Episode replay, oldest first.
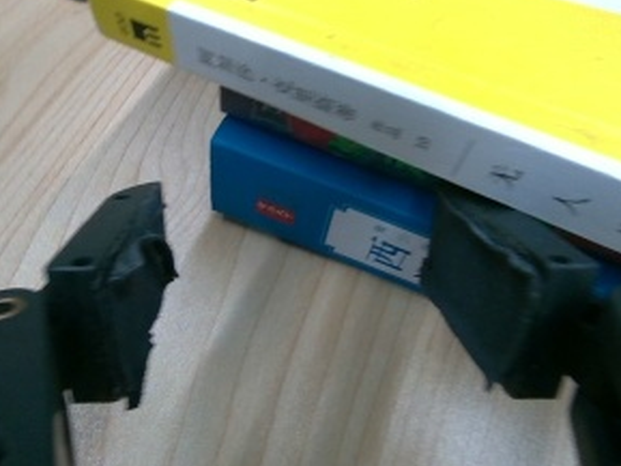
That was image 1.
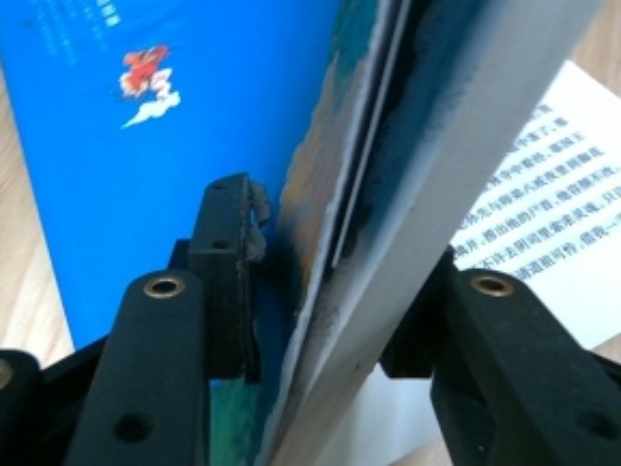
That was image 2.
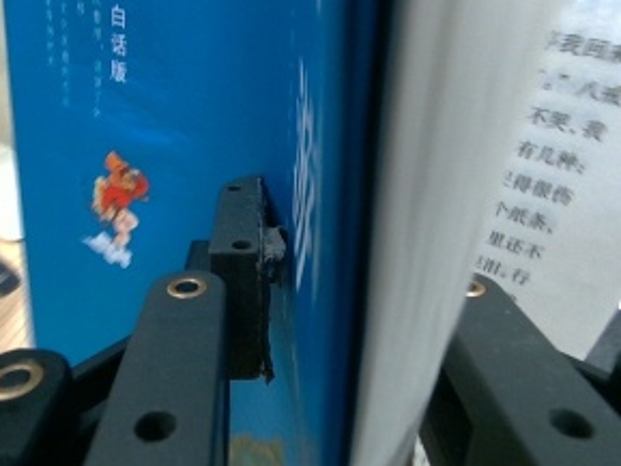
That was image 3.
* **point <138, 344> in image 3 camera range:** 6 cm.
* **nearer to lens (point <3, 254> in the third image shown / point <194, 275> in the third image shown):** Point <194, 275> in the third image shown.
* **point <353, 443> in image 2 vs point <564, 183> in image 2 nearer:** Point <353, 443> in image 2.
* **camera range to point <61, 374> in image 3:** 6 cm.
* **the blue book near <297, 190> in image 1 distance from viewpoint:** 11 cm.
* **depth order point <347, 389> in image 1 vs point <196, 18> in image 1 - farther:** Point <347, 389> in image 1.
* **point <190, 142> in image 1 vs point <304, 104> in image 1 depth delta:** 6 cm.
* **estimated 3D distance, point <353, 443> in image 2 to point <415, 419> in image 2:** 2 cm.
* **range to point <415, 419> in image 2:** 13 cm.
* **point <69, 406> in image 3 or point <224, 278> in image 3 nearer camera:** Point <69, 406> in image 3.
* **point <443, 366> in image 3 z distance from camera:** 7 cm.
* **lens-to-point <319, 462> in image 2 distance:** 13 cm.
